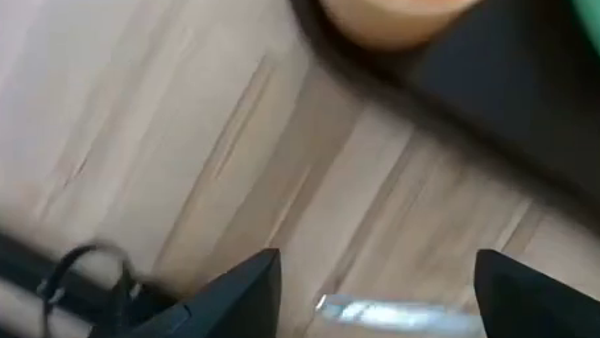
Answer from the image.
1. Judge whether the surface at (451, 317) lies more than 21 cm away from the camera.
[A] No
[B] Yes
[B]
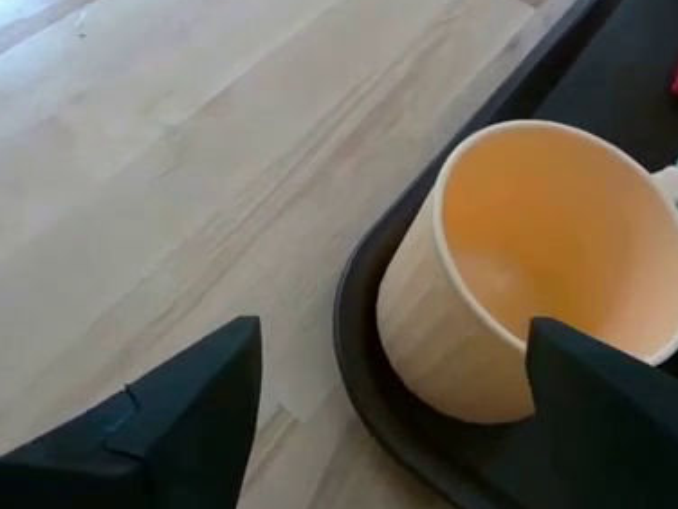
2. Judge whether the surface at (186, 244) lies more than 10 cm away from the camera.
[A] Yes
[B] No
[A]
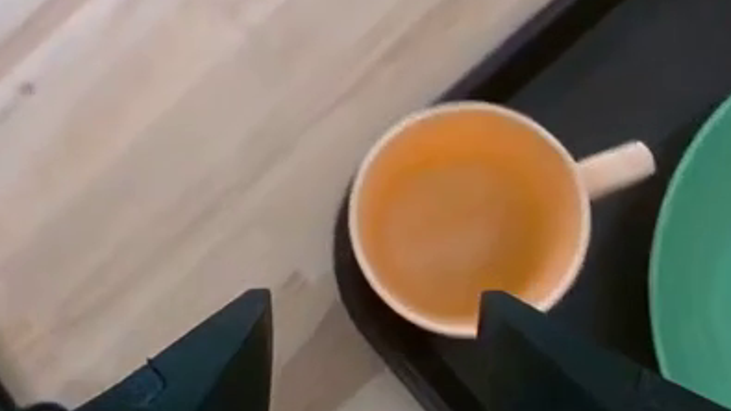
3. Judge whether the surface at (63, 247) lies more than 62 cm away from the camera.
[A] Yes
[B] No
[B]
